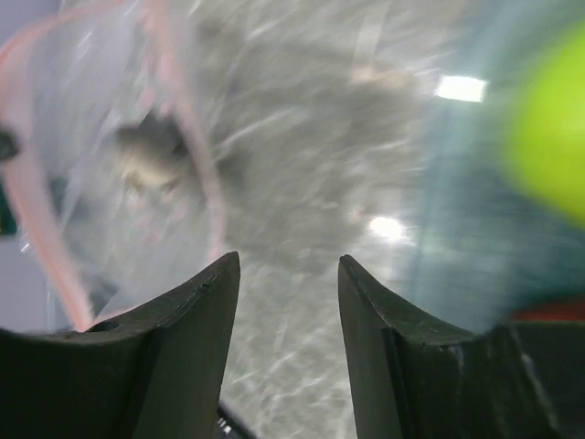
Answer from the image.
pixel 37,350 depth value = 42 mm
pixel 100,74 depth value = 460 mm
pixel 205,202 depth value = 359 mm
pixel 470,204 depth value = 207 mm
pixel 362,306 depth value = 90 mm
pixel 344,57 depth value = 244 mm
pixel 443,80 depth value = 207 mm
